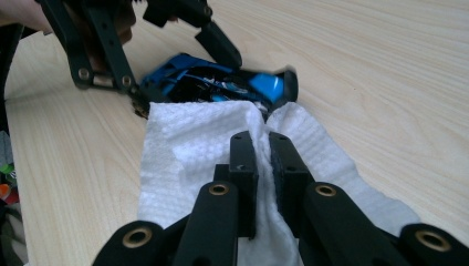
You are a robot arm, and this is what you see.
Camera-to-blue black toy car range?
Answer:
7.3 inches
